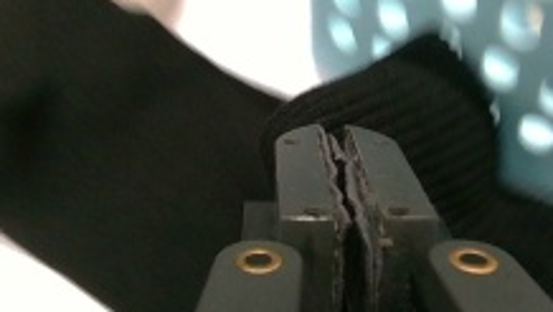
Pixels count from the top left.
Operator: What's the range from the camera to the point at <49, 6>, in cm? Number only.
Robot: 18.0
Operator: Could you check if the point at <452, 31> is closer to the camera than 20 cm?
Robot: yes
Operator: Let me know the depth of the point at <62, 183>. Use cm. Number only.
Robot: 14.3
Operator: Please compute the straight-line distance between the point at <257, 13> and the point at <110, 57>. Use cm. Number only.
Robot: 5.5
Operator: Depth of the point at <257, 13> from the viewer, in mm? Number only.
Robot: 195
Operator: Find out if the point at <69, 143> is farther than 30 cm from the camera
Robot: no
